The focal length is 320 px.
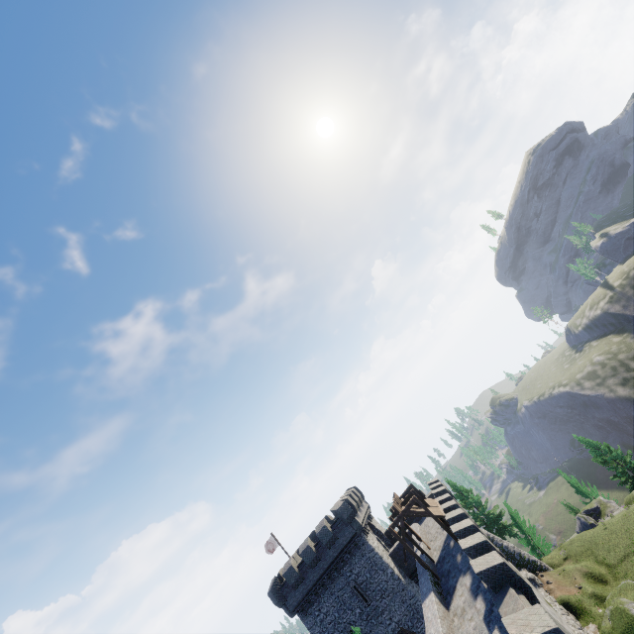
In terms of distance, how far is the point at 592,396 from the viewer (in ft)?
251

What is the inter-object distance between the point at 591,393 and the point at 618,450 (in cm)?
4615

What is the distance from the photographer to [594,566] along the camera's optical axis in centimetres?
2914

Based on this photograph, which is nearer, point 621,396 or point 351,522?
point 351,522

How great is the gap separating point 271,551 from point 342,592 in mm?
11779

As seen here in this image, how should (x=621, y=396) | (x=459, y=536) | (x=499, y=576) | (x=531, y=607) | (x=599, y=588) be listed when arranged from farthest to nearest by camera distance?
(x=621, y=396) → (x=599, y=588) → (x=459, y=536) → (x=499, y=576) → (x=531, y=607)

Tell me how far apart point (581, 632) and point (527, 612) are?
2069 cm

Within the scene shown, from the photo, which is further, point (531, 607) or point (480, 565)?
point (480, 565)

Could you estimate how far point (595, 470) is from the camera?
7612 centimetres

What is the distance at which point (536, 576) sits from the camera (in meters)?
30.0

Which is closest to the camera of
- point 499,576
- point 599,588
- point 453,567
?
point 499,576

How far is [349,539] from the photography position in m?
32.0

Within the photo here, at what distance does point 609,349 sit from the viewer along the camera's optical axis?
79.9 meters

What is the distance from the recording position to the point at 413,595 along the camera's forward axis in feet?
97.9

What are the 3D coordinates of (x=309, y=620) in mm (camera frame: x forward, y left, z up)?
(31000, 727, -29692)

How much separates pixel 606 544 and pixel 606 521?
13.4 ft

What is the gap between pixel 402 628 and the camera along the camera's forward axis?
2909 cm

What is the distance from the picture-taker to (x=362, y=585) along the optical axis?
30.9 m

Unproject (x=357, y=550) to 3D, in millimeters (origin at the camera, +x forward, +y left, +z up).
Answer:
(32000, -4050, -23550)

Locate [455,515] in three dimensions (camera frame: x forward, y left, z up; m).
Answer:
(21.91, -9.55, -13.73)

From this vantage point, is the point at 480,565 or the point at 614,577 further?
the point at 614,577

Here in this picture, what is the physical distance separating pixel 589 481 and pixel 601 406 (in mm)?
18211

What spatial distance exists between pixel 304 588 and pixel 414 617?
10509 mm
